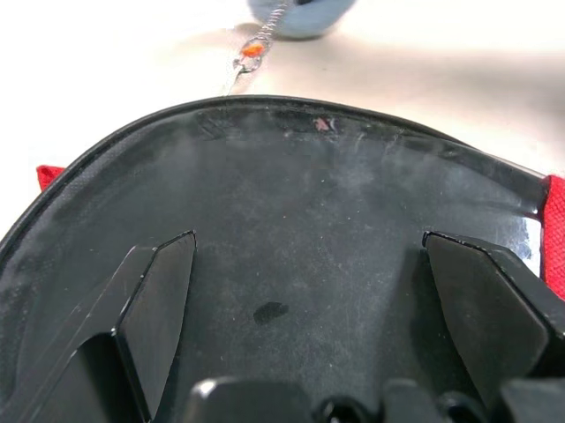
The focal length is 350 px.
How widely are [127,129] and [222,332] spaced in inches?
3.25

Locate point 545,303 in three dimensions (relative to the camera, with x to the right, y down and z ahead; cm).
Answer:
(4.7, 1.6, 6.2)

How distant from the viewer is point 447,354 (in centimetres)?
9.1

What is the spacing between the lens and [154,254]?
0.078 metres

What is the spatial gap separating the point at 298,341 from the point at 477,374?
43 mm

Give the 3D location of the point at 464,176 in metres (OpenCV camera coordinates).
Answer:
(0.065, -0.013, 0.124)

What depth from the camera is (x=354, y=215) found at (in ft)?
0.386

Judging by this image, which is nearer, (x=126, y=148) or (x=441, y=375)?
(x=441, y=375)

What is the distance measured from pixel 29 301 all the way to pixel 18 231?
0.021 metres

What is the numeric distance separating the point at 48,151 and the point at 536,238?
0.630 feet

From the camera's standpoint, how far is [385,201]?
121 mm

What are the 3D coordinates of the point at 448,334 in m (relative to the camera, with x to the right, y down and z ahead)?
(0.045, 0.033, 0.093)

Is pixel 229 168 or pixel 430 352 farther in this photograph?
pixel 229 168

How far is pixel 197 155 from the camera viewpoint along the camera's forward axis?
132 mm

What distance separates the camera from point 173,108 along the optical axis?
13.6 centimetres

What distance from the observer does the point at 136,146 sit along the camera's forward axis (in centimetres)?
12.7

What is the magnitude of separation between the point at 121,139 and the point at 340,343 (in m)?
0.102

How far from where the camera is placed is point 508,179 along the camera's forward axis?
12.0 centimetres

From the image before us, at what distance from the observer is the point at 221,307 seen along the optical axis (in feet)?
0.326

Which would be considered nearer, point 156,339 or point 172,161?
point 156,339

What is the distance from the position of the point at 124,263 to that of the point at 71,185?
56 millimetres
